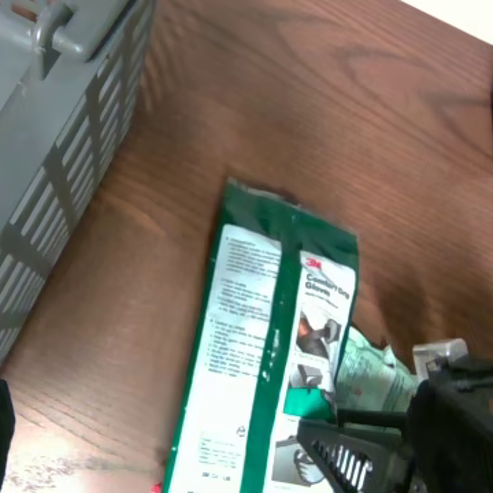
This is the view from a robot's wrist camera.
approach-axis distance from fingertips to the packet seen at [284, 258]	26 cm.
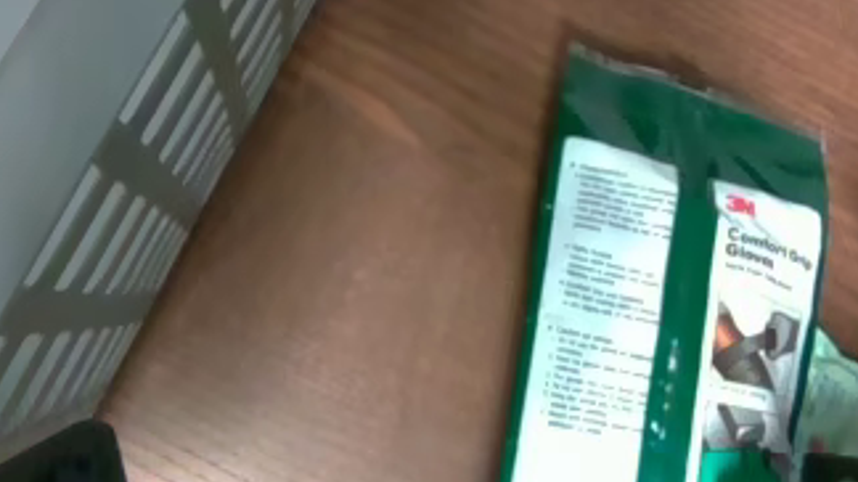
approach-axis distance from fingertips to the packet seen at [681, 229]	24 cm.
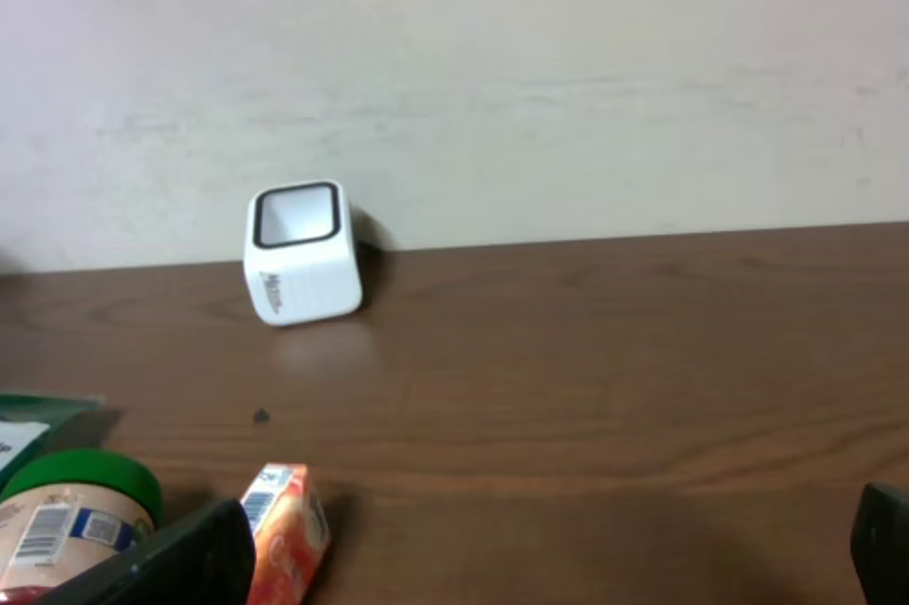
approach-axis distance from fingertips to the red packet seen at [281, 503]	13 cm.
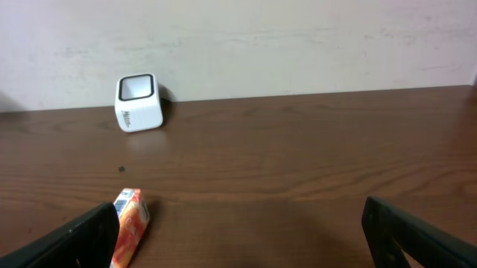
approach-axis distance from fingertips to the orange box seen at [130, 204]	13 cm.
